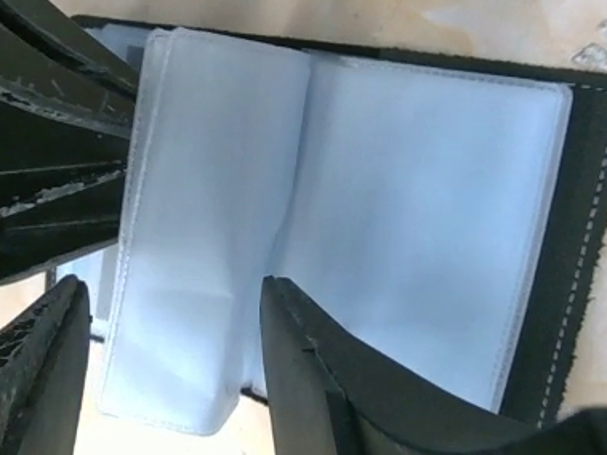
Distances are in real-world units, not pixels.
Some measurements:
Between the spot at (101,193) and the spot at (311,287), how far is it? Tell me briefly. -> Just about 0.061 m.
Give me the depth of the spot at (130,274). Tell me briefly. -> It's roughly 0.157 m from the lens.
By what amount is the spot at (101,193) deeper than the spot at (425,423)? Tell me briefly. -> It's 0.090 m farther away.
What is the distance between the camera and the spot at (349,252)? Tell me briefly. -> The spot at (349,252) sits about 0.183 m away.
